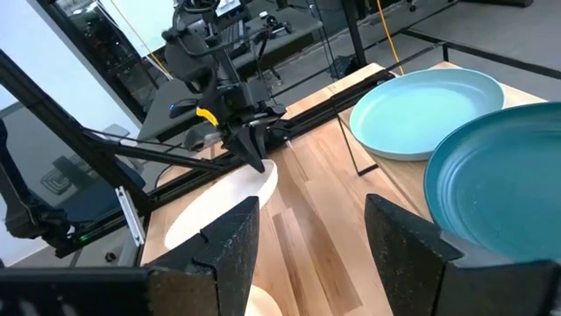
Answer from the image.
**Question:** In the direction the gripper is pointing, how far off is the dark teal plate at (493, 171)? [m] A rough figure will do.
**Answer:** 0.16 m

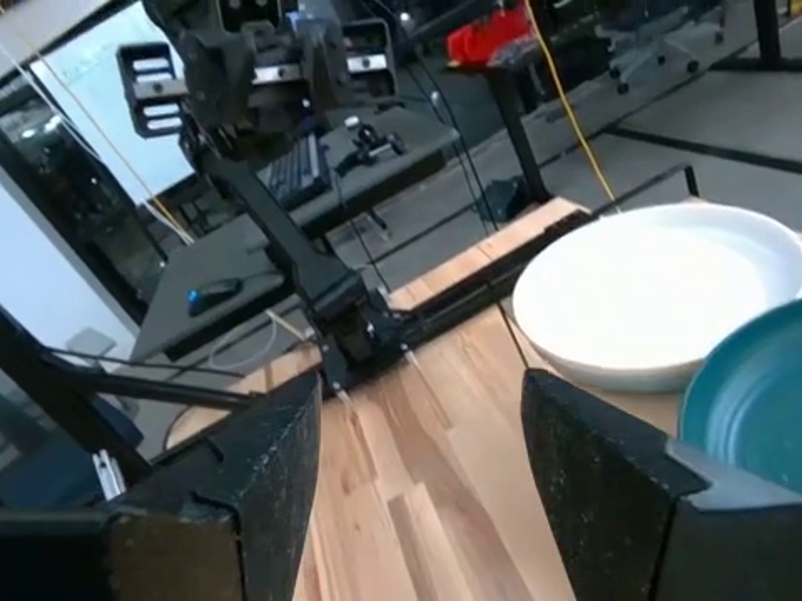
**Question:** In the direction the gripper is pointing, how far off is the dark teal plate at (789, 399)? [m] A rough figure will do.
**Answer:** 0.15 m

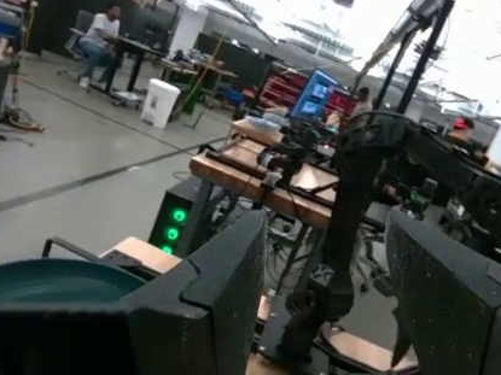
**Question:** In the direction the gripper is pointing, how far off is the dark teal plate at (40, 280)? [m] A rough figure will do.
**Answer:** 0.20 m

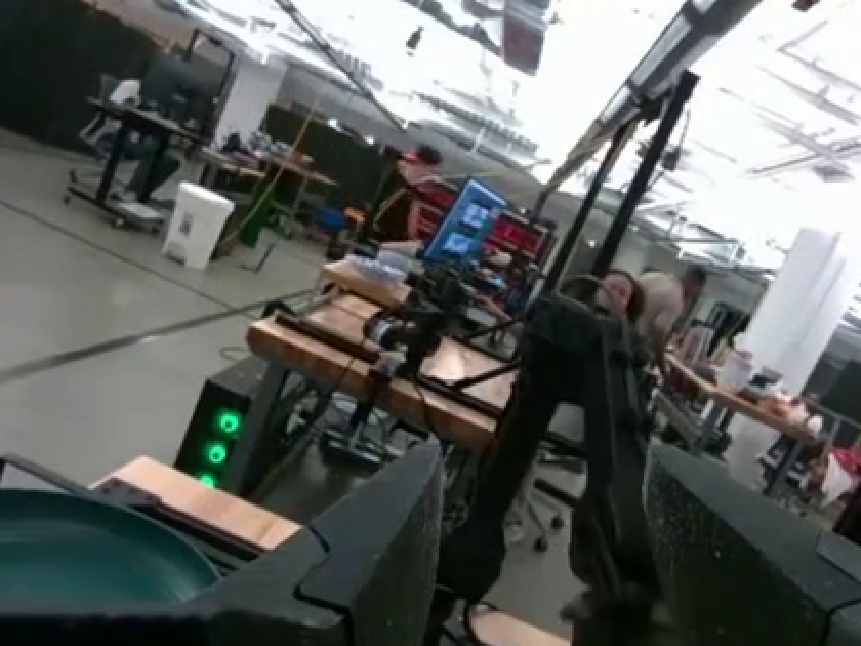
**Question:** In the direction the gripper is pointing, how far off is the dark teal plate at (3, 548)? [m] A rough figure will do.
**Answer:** 0.22 m

